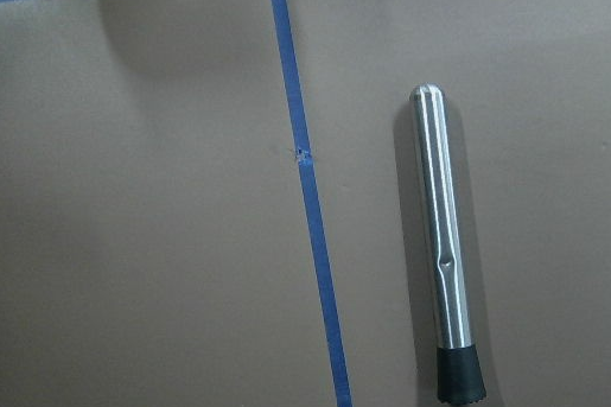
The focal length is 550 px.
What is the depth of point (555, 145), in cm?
38.2
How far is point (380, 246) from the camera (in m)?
0.374
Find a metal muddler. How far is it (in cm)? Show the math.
Pixel: (460, 380)
Endpoints: (435, 86), (462, 404)
Size in the image = sqrt((462 - 435)**2 + (404 - 86)**2) = 319 px
Actual size ~ 20.6 cm
Distance = focal length * actual size / size in the image = 550 * 20.6 / 319 = 35.5 cm
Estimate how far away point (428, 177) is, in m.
0.361
